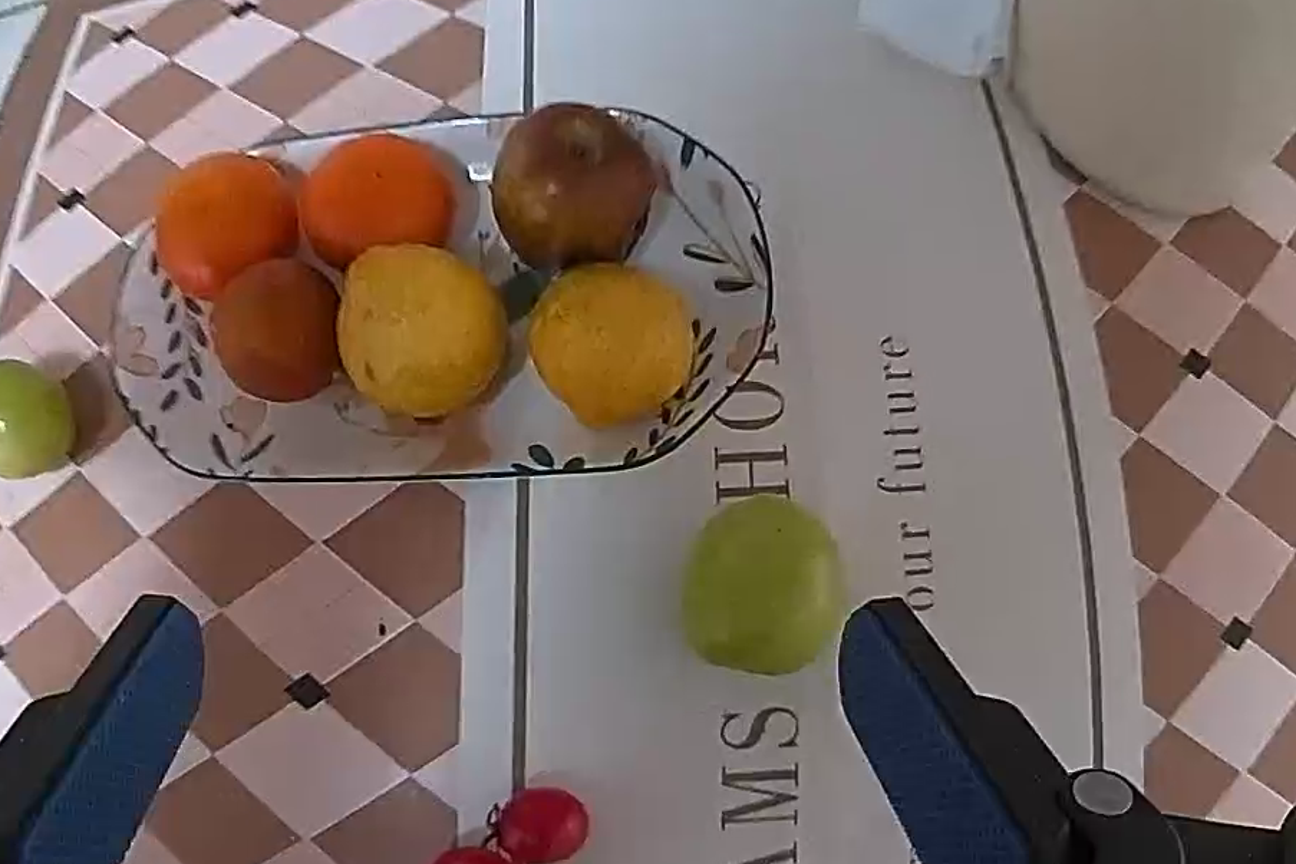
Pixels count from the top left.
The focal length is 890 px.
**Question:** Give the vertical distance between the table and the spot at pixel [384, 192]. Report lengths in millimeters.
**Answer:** 54 mm

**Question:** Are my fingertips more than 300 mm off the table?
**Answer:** no

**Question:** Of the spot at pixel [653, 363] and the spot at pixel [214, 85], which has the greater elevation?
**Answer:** the spot at pixel [653, 363]

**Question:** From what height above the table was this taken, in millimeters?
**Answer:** 332 mm

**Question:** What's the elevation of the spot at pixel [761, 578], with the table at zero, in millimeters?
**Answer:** 47 mm

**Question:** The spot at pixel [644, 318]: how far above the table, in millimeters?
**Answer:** 57 mm

